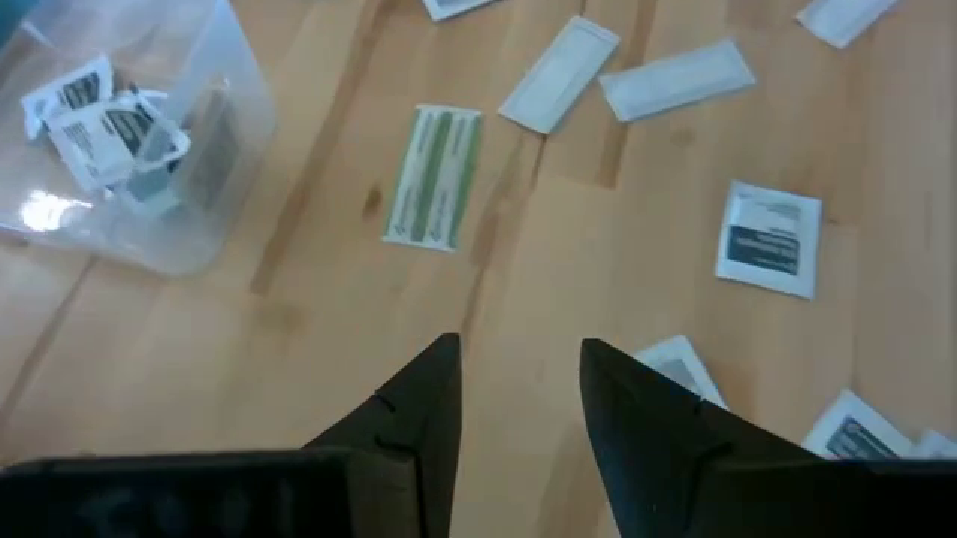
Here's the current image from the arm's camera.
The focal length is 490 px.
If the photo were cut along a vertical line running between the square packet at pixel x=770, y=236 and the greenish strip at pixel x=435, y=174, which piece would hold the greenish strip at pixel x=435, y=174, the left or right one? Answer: left
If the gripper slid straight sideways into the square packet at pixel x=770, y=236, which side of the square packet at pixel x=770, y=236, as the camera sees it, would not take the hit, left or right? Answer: right
